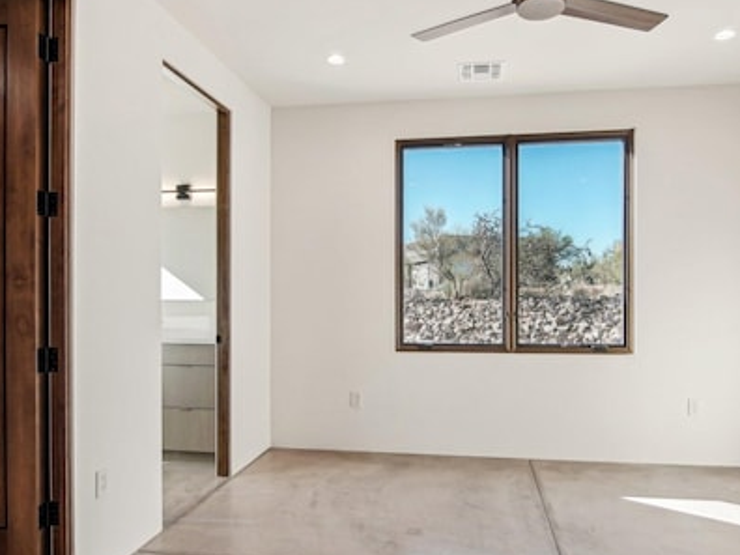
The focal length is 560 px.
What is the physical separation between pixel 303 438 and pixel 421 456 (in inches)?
38.1

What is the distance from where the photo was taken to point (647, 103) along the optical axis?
13.4 ft

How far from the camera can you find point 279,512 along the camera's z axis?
10.5ft

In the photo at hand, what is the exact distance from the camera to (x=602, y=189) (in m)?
4.19

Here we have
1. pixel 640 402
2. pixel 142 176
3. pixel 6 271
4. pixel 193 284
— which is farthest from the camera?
pixel 193 284

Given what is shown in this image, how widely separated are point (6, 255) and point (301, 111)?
2734 mm

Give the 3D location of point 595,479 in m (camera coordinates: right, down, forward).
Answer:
(1.54, 1.38, 3.70)

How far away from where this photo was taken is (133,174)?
2.76 m

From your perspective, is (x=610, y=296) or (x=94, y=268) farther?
(x=610, y=296)

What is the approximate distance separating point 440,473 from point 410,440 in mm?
518

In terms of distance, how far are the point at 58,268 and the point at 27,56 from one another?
859 mm

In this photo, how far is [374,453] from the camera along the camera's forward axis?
436 cm

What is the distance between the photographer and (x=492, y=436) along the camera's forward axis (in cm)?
422

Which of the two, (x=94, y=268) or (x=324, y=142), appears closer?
(x=94, y=268)

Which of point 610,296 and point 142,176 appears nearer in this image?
point 142,176

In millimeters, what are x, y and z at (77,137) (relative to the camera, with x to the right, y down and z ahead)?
(-1220, -586, 2403)

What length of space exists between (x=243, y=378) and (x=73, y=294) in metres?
1.82

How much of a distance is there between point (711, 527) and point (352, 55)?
3440 mm

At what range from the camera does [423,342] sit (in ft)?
14.5

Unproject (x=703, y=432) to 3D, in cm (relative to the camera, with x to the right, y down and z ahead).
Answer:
(245, 114, 395)

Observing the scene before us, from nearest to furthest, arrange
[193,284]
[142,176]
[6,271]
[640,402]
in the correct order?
[6,271] → [142,176] → [640,402] → [193,284]

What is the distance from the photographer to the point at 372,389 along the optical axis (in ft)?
14.5

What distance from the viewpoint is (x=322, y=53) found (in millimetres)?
3527
